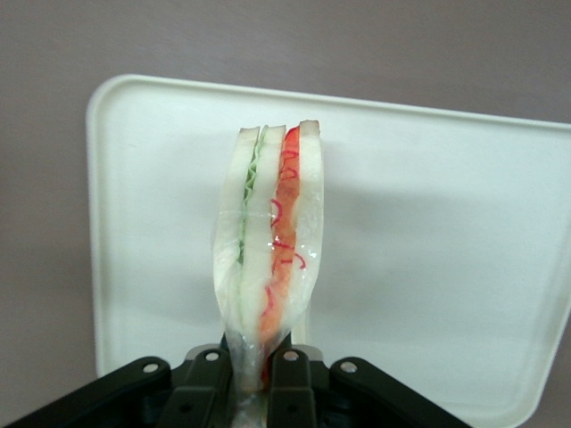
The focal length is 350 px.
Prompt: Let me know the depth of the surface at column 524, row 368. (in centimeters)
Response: 30.0

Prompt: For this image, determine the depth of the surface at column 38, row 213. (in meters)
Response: 0.267

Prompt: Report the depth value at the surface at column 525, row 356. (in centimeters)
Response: 29.7

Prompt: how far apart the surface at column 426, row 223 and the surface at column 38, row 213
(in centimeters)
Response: 30.1

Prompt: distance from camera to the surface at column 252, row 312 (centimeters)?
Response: 13.6

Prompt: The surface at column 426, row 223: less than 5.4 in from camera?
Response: no

